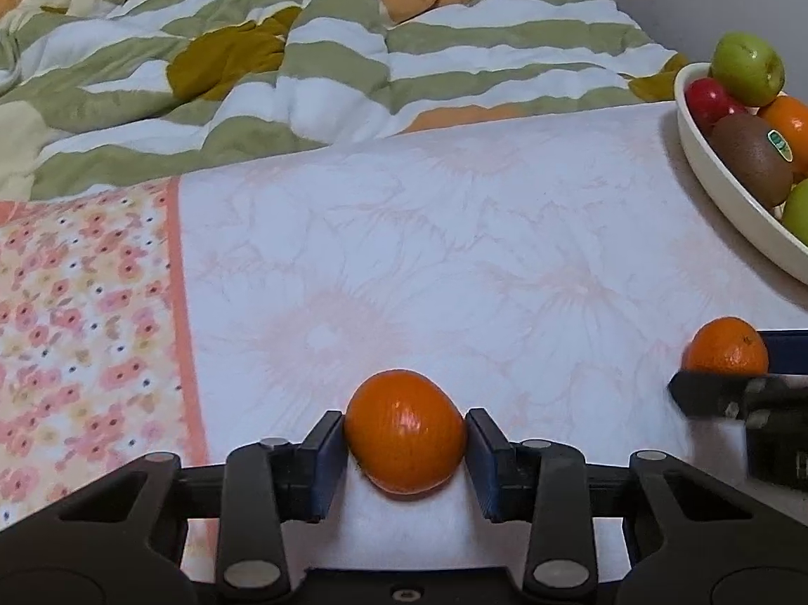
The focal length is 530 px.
Weighing the mandarin located at (406, 435) against the white plate located at (714, 182) for camera distance, the nearer is the mandarin.
Measured point to point, the white plate located at (714, 182) and the mandarin located at (406, 435) are 216 mm apart.
Measured across, the mandarin located at (406, 435) comes to 31 mm.
